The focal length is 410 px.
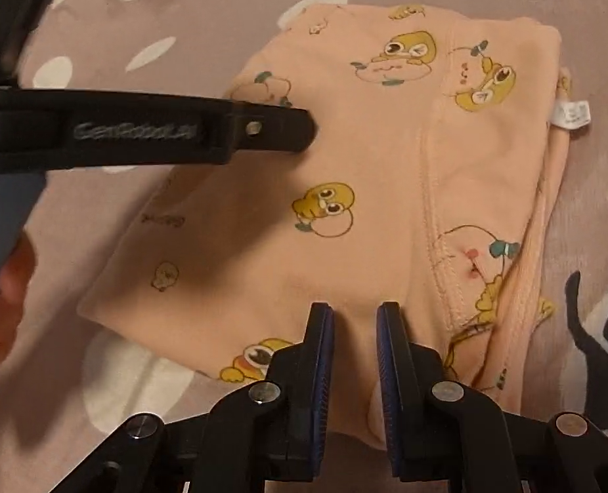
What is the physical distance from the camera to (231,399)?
0.081 m

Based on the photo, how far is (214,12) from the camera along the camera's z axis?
391 millimetres

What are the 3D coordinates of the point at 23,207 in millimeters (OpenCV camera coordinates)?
(-98, -11, 115)

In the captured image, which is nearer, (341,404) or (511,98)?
(341,404)

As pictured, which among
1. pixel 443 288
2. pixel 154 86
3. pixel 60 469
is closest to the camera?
pixel 443 288

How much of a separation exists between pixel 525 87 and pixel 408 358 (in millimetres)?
127

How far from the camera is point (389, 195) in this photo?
5.45 inches

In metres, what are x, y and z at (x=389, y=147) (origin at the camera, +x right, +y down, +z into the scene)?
(0.033, -0.038, 0.151)

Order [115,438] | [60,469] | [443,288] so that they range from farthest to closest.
[60,469], [443,288], [115,438]

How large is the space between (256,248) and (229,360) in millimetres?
42

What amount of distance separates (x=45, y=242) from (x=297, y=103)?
0.195 meters

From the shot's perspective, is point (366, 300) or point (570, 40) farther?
point (570, 40)

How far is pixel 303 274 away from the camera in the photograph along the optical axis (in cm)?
13.5

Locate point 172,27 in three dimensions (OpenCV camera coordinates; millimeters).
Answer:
(-167, -257, 418)

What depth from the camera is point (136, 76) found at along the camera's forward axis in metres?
0.372

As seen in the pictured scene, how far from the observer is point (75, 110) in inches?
3.20

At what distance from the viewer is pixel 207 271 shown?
149 mm

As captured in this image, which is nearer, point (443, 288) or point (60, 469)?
point (443, 288)

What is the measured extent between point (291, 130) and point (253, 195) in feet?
0.102

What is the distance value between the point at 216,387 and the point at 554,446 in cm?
11.1

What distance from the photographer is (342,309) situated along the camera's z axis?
4.93 inches

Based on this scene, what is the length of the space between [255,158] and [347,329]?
8.9cm

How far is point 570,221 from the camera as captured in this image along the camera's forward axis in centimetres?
12.7
